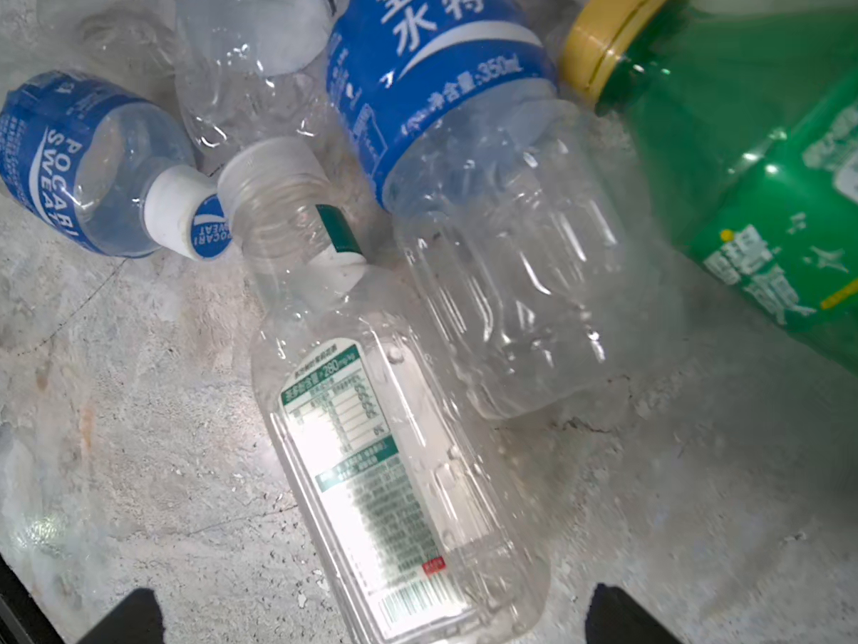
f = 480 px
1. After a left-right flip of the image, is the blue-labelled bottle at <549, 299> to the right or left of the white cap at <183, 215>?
Left
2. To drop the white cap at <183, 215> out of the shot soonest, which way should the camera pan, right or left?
Right
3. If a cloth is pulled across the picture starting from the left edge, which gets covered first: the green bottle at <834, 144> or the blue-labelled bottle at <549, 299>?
The blue-labelled bottle
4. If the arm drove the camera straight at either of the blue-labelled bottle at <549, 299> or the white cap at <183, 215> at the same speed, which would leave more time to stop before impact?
The white cap
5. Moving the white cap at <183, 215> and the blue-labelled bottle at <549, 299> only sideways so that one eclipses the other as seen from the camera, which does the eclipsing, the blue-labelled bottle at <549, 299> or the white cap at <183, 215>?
The blue-labelled bottle
